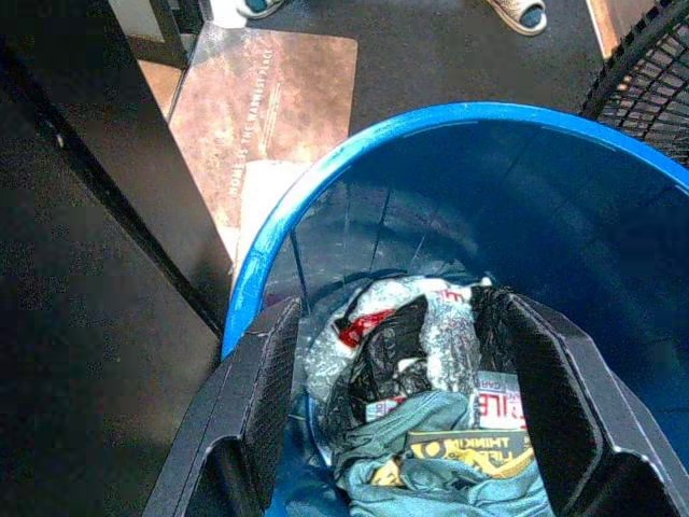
Locate the clothes with one point. <420, 367>
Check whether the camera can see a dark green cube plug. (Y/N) N
Give me the range from the camera to the spot at <651, 268>. 30.6 cm
